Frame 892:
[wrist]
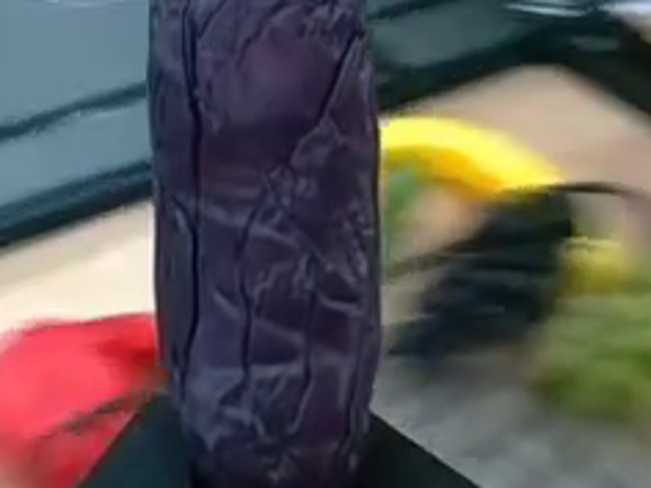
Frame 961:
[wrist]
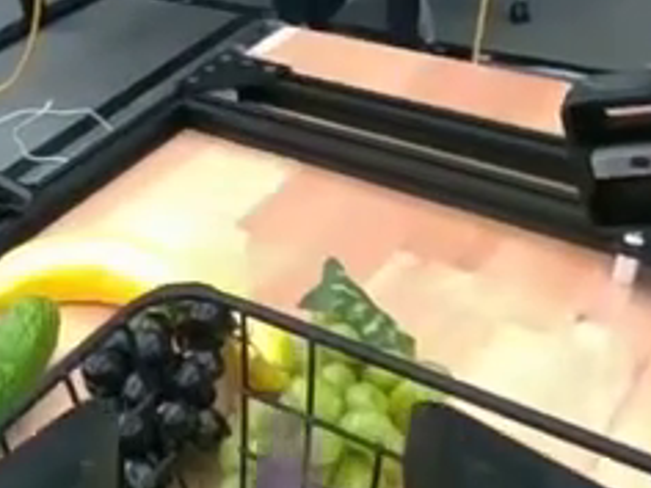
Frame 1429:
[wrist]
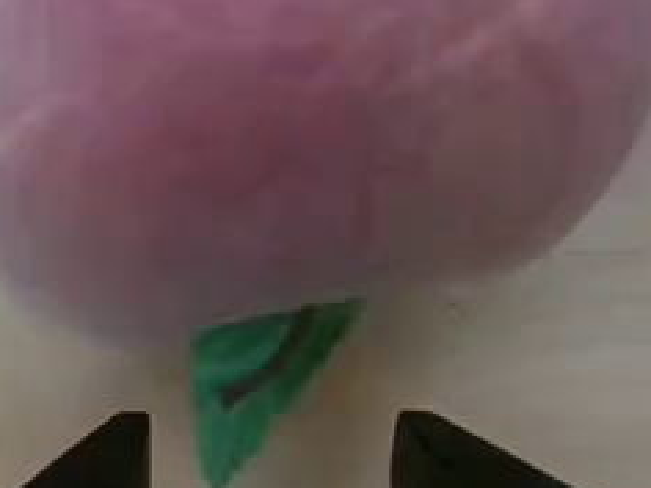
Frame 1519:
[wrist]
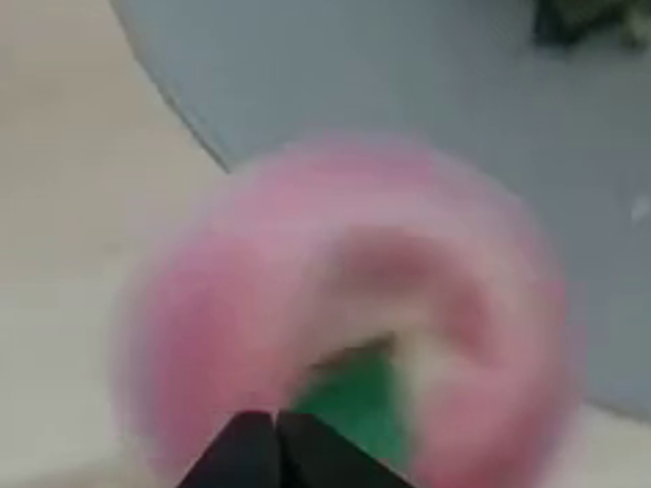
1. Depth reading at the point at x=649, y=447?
0.235 m
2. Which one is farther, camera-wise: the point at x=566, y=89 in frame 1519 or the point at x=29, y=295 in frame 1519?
the point at x=566, y=89 in frame 1519
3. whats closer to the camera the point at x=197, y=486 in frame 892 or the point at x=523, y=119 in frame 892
the point at x=197, y=486 in frame 892
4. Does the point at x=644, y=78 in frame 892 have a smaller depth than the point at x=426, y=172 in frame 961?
no
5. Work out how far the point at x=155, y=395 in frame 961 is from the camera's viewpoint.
0.372 m
